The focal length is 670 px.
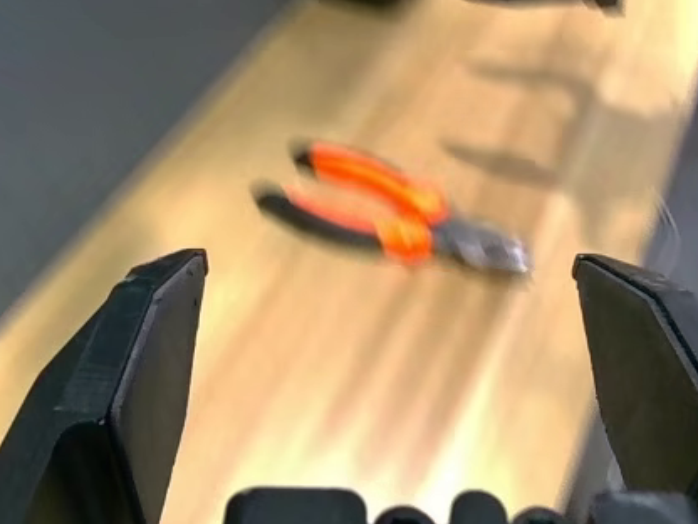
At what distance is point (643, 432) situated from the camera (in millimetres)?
97

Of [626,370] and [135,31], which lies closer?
[626,370]

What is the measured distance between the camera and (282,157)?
408 mm

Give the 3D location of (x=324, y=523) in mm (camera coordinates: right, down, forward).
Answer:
(-2, 24, 63)

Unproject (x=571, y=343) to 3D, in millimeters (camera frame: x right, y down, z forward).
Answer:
(107, 39, 321)

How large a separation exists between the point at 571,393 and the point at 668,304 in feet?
0.73

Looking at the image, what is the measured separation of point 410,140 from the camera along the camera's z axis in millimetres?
410

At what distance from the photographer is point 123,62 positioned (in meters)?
0.36

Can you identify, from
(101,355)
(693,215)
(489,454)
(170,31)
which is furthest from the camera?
(693,215)

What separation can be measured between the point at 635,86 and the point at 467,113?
113 millimetres

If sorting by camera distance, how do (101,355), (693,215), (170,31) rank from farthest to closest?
1. (693,215)
2. (170,31)
3. (101,355)

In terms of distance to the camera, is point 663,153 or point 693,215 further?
point 693,215

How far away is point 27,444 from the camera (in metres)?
0.08

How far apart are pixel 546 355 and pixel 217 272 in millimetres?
176

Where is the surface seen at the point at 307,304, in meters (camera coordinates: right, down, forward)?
(-0.022, 0.022, 0.346)

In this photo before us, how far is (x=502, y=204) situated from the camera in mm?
376

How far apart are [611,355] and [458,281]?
0.785 feet

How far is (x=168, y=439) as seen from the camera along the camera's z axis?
0.10m

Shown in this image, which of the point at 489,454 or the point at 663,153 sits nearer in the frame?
the point at 489,454

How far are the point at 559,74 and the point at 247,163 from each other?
21.5 centimetres

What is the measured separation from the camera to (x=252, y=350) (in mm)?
333

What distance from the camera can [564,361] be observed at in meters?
0.32

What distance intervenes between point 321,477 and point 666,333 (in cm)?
22.5
